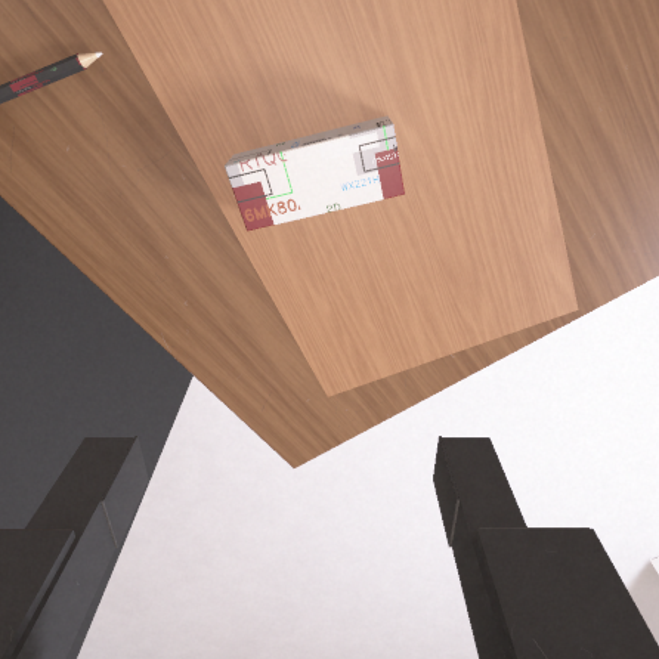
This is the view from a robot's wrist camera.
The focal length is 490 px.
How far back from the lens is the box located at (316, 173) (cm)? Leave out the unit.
32.8
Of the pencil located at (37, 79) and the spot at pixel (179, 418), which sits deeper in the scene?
spot at pixel (179, 418)
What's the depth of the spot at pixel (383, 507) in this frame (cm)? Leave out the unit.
148.3
